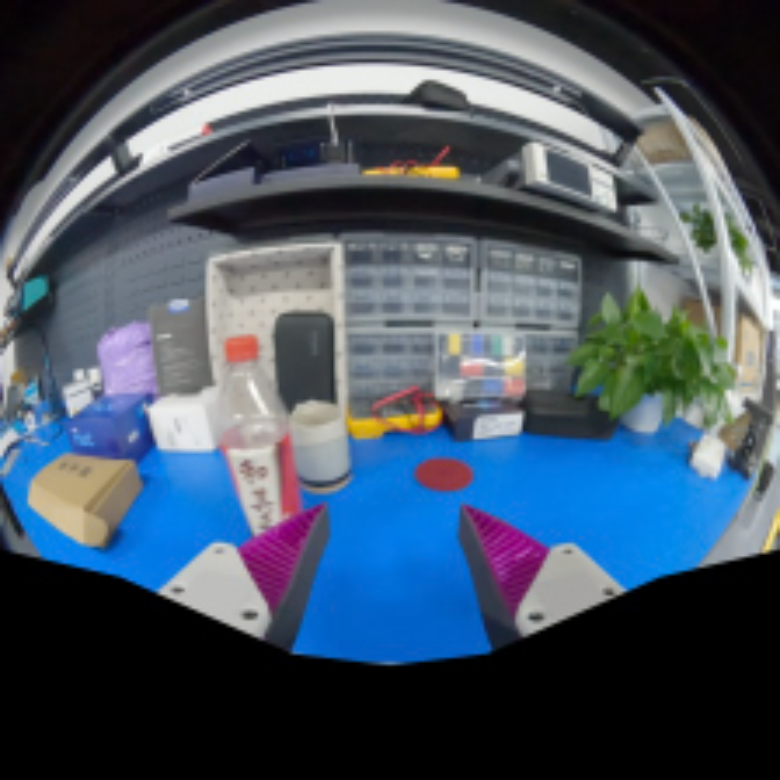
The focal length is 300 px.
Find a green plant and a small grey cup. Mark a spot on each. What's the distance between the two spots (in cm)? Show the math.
Green plant: pixel (649, 360), depth ≈ 39.8 cm
Small grey cup: pixel (322, 443), depth ≈ 37.5 cm
Gap in the image plane ≈ 57.1 cm
Depth gap = 39.8 - 37.5 = 2.3 cm
Distance = √(gap in the image plane² + depth gap²) = √(57.1² + 2.3²) = 57.1 cm
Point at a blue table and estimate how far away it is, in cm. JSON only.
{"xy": [402, 541], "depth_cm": 31.2}
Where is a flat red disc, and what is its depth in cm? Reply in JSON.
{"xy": [443, 475], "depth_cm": 43.6}
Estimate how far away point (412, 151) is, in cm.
57.5
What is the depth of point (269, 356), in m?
0.58
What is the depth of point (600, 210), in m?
0.38
